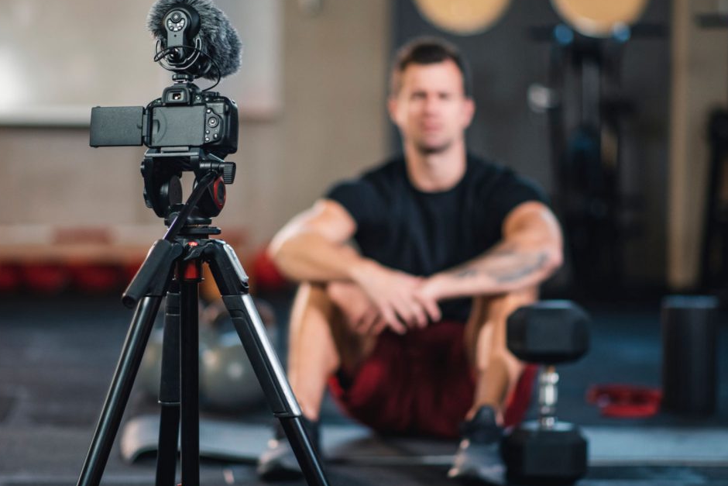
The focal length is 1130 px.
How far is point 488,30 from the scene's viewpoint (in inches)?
285

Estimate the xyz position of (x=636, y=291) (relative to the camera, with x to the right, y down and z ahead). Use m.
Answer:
(1.69, 0.30, 7.04)

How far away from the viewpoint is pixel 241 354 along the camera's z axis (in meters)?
3.21

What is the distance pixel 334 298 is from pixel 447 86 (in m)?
0.56

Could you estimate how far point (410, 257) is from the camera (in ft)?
8.96

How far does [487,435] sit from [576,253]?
14.1 feet

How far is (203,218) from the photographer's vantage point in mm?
1542

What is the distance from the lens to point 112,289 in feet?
22.9

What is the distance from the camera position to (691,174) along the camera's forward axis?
716 centimetres

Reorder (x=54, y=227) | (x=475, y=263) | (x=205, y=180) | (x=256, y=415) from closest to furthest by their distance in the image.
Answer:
(x=205, y=180) → (x=475, y=263) → (x=256, y=415) → (x=54, y=227)

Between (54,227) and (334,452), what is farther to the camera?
(54,227)

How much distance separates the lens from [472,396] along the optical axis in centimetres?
276

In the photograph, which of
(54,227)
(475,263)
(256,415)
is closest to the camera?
(475,263)

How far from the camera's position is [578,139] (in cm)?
622

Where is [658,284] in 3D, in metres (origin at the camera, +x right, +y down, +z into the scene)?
(1.92, 0.27, 7.39)

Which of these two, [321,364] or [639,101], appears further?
[639,101]

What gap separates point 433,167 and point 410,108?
157mm

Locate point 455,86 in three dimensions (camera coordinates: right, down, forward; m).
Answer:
(0.22, -0.37, 2.67)

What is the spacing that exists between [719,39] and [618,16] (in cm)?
65

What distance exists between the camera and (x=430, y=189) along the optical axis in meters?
2.77

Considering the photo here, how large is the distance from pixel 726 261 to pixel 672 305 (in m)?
3.60

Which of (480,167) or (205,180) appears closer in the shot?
(205,180)

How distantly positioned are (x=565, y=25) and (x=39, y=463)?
186 inches
